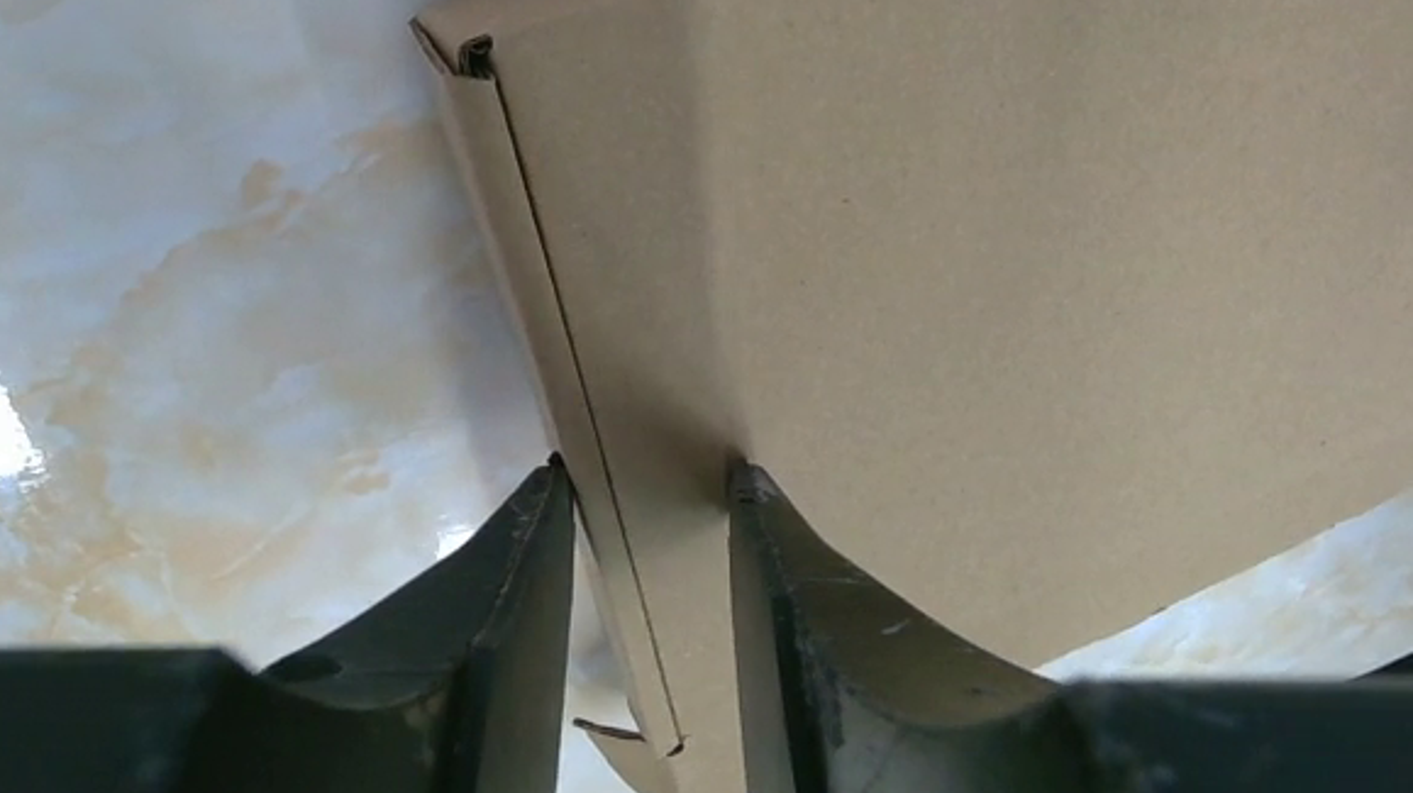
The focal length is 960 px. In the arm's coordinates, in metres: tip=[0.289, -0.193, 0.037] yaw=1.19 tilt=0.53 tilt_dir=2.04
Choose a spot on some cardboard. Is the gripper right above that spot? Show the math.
Cardboard: pixel (970, 196)
Going straight down, the gripper lands at: (650, 490)
Offset right in the image: about 0.048 m
Offset up in the image: about 0.043 m
Image right, in the arm's axes = (cos(yaw), sin(yaw)) = (cos(1.19), sin(1.19)) = (0.372, 0.928)
Image up, in the arm's axes = (-sin(yaw), cos(yaw)) = (-0.928, 0.372)
Move = offset right * image right + offset up * image up = 0.048 * (0.372, 0.928) + 0.043 * (-0.928, 0.372) = (-0.022, 0.061) m
Goal = tip + move = (0.289, -0.193) + (-0.022, 0.061) = (0.267, -0.132) m
Length of the move = sqrt((-0.022)^2 + 0.061^2) = 0.065 m
Lined up (within 0.02 m)? 0.065 >= 0.02, so no
